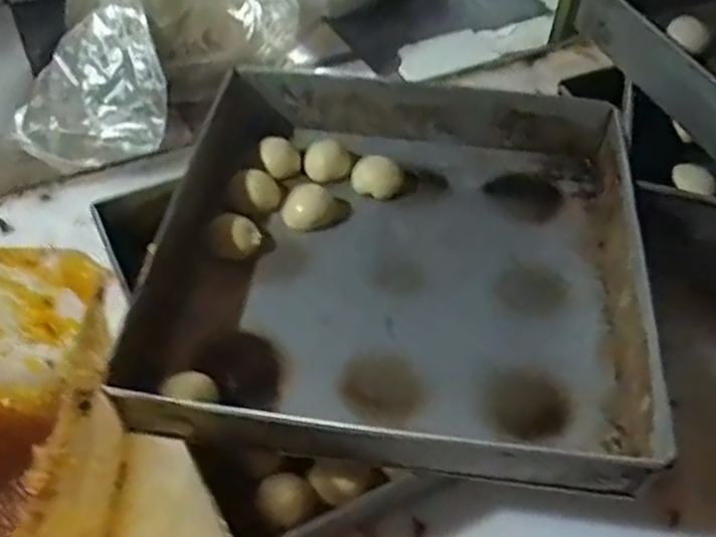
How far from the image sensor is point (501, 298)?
656 mm

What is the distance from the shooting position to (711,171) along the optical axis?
0.771 metres

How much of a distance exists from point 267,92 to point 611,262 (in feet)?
1.312

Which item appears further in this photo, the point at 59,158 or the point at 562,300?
the point at 59,158

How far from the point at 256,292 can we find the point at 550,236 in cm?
29.8

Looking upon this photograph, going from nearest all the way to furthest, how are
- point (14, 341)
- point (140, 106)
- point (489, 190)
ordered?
point (14, 341) → point (489, 190) → point (140, 106)

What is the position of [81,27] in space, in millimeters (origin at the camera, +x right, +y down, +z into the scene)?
(-809, -706, 2137)

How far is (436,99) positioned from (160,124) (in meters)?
1.647

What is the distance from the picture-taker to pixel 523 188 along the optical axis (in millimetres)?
755

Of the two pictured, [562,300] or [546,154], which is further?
[546,154]

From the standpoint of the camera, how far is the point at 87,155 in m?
2.066

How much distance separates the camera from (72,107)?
206.4 centimetres

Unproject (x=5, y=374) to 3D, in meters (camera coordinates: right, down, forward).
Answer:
(-0.306, 0.092, 0.634)

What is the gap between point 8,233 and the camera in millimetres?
811

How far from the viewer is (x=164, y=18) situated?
2408 mm

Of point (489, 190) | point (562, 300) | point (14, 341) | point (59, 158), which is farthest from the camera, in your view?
point (59, 158)

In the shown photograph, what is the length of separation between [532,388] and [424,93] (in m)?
0.333

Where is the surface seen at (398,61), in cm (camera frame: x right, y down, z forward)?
(15.3, -77.8, 274.5)

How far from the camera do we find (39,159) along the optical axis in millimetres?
1957

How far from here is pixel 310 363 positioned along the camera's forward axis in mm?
628

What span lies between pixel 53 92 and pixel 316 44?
3.563 ft

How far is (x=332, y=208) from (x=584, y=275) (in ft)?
0.844
